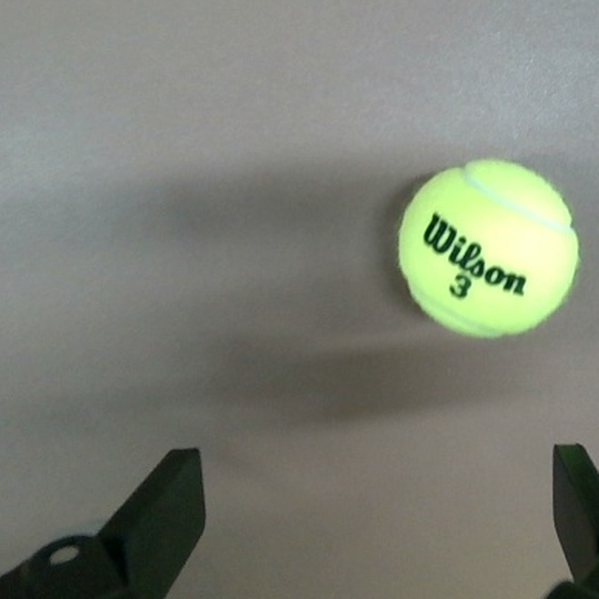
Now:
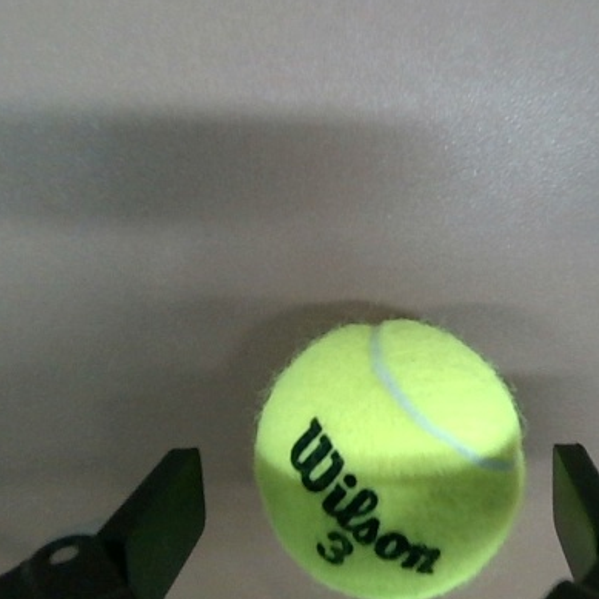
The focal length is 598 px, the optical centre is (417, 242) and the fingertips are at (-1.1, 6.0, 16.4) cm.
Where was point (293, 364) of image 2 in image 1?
[414, 197]
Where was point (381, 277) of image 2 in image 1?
[461, 144]
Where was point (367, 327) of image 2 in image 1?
[458, 167]
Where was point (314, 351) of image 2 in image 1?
[426, 185]
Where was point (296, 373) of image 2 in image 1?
[417, 198]
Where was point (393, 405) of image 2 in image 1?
[482, 195]
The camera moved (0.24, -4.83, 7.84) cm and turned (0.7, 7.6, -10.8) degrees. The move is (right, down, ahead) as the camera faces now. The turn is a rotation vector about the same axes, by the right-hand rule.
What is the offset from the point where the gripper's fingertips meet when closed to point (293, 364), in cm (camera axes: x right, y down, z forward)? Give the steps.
In image 1: (414, 197)
Lens distortion: small
Without the rotation = (414, 197) rotated by (-0.7, -7.6, 10.8) degrees = (343, 197)
Disparity in y = 197 - 364 = -167 px
Pixels from centre = 197 - 242 = -45 px
Depth = (focal length * move down - pixels from centre * move ahead) / disparity = (598 * (-4.83) - (-45) * 7.84) / (-167) = (-2888.34 - (-352.8)) / (-167) = -2535.54 / (-167) = 15.2 cm
Right of the camera = (x - centre x) * depth / focal length = (293 - 417) * 15.2 / 598 = -3.2 cm
Down from the camera = (y - centre y) * depth / focal length = (364 - 242) * 15.2 / 598 = 3.1 cm
Offset = (right, down, depth) - fingertips = (-3.2, 3.1, 15.2) - (-1.1, 6.0, 16.4) = (-2.1, -2.9, -1.2) cm
Would closing now pinch that exact spot? no
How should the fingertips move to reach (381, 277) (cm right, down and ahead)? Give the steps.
In image 1: (461, 144)
Lens distortion: small
Without the rotation = (461, 144) rotated by (-0.7, -7.6, 10.8) degrees = (399, 154)
Disparity in y = 154 - 277 = -123 px
Pixels from centre = 154 - 242 = -88 px
Depth = (focal length * move down - pixels from centre * move ahead) / disparity = (598 * (-4.83) - (-88) * 7.84) / (-123) = (-2888.34 - (-689.92)) / (-123) = -2198.42 / (-123) = 17.9 cm
Right of the camera = (x - centre x) * depth / focal length = (381 - 417) * 17.9 / 598 = -1.1 cm
Down from the camera = (y - centre y) * depth / focal length = (277 - 242) * 17.9 / 598 = 1.0 cm
Offset = (right, down, depth) - fingertips = (-1.1, 1.0, 17.9) - (-1.1, 6.0, 16.4) = (0.0, -5.0, 1.5) cm
Would closing now pinch that exact spot? no
